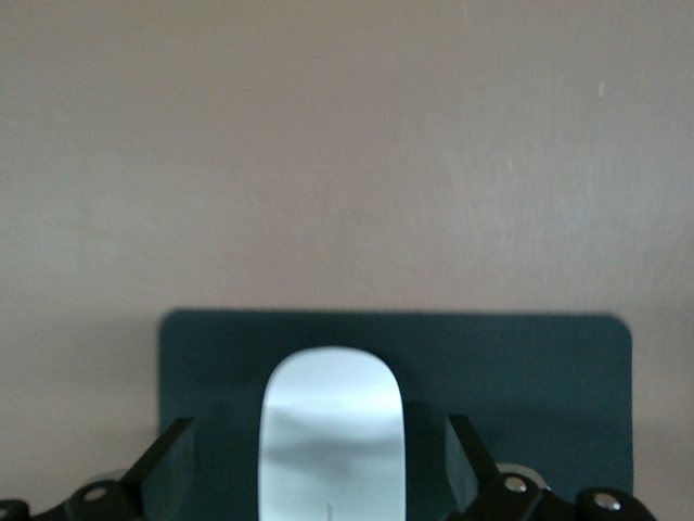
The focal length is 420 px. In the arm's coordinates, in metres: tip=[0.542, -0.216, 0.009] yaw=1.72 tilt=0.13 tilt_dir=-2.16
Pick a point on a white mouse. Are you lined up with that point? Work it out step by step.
White mouse: at (332, 435)
Where the gripper would land: (324, 423)
Gap right in the image ≈ 0.002 m
Gap up in the image ≈ -0.004 m
Image right, in the arm's axes = (cos(yaw), sin(yaw)) = (cos(1.72), sin(1.72)) = (-0.149, 0.989)
Image up, in the arm's axes = (-sin(yaw), cos(yaw)) = (-0.989, -0.149)
Move = gap right × image right + gap up × image up = 0.002 × (-0.149, 0.989) + (-0.004) × (-0.989, -0.149) = (0.004, 0.003) m
New position = tip + move = (0.542, -0.216) + (0.004, 0.003) = (0.546, -0.213) m
Distance to move = √(0.004² + 0.003²) = 0.005 m
Lined up (within 0.02 m)? 0.005 < 0.02, so yes
